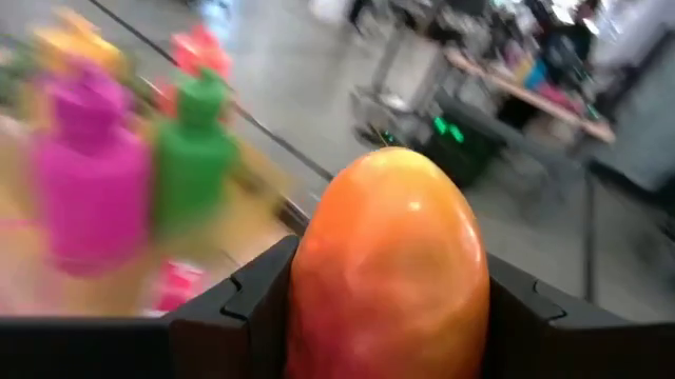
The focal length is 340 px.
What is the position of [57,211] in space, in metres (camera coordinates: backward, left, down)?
(-0.233, 0.192, 0.014)

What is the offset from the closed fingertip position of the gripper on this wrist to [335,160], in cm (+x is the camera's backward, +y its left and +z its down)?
(-238.8, 2.2, -24.1)

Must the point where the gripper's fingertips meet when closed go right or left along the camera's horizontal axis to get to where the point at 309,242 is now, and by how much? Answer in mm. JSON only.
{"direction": "left", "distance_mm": 17}

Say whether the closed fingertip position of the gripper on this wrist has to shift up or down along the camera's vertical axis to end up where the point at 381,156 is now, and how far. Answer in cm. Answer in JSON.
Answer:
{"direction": "up", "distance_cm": 2.7}

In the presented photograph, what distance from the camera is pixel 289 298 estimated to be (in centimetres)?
8.4

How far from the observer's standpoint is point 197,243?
1.073 ft

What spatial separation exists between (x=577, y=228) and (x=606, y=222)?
2.024ft

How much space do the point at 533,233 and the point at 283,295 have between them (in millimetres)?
2973

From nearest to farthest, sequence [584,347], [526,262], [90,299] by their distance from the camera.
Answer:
[584,347] < [90,299] < [526,262]

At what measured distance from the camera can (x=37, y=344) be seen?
36 mm

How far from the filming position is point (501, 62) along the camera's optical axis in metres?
2.665

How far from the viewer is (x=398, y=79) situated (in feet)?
12.212

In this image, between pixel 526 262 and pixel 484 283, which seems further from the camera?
pixel 526 262

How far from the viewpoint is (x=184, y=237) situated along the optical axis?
30.5 cm

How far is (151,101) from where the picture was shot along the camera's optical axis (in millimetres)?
397

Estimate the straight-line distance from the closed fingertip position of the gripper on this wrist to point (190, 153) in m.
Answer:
0.233

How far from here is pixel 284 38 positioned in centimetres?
447.6

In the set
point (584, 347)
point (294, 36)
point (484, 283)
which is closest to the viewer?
point (584, 347)

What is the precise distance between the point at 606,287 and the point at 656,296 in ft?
1.683

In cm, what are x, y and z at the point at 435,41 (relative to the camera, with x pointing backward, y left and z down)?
(-303.4, -86.6, -133.1)

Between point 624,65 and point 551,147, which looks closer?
point 551,147

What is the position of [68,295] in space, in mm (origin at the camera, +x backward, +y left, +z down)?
(-248, 197, 76)

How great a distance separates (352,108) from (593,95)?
1973mm

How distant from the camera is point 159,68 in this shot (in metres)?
2.653

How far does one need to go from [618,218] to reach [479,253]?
446.4cm

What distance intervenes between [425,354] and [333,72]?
4262 mm
